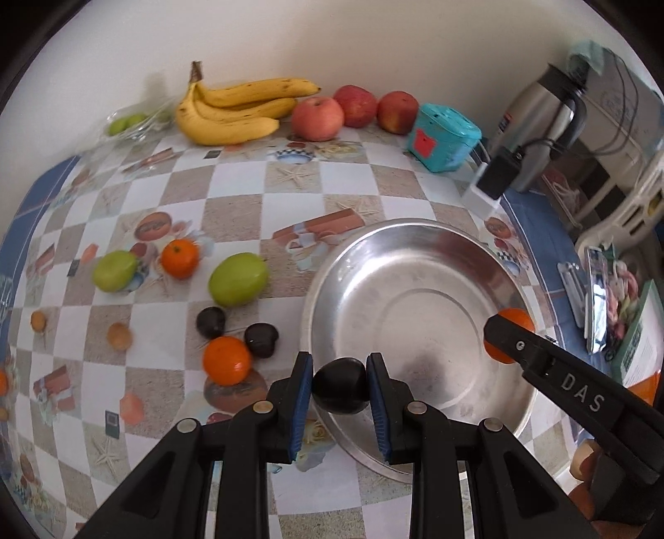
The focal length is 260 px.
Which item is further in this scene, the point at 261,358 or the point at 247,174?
the point at 247,174

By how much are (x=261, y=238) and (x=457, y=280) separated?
0.676 ft

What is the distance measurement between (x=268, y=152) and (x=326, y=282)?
21.8 cm

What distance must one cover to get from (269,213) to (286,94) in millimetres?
221

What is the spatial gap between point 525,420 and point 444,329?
0.123m

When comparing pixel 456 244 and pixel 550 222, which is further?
pixel 550 222

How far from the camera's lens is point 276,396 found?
8.9 cm

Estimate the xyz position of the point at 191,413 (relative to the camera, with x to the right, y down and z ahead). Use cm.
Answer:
(-11.5, 9.7, 16.2)

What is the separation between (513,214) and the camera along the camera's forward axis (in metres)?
0.325

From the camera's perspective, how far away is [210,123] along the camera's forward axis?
0.269 metres

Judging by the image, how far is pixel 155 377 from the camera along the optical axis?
0.552 ft

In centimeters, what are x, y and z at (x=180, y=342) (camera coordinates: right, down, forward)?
(-13.3, 4.4, 18.5)

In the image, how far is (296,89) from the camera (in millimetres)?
290

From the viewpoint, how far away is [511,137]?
0.311 m

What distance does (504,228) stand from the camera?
0.306 meters

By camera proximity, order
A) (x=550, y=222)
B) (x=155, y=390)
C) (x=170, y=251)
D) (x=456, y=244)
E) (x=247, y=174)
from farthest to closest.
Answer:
(x=550, y=222) > (x=247, y=174) > (x=456, y=244) > (x=170, y=251) > (x=155, y=390)

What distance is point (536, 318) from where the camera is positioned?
24.7cm

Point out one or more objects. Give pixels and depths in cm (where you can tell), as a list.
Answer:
- teal box (444, 137): 27.0 cm
- steel kettle (540, 120)
- dark plum (340, 387): 10.9 cm
- charger block (496, 174): 25.3 cm
- empty steel bowl (415, 265): 24.7 cm
